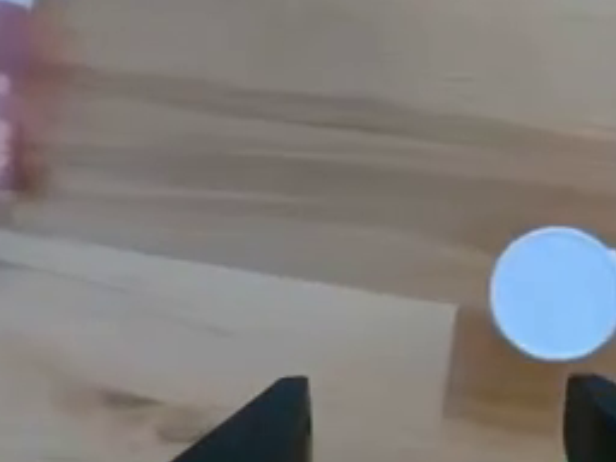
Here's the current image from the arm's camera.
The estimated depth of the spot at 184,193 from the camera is 0.243 metres.
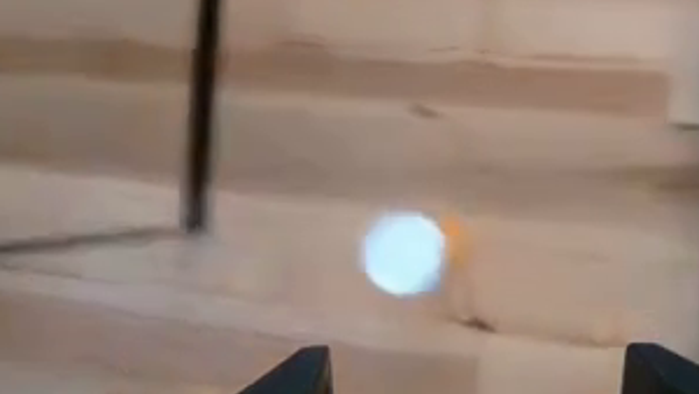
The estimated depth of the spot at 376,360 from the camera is 0.321 metres.
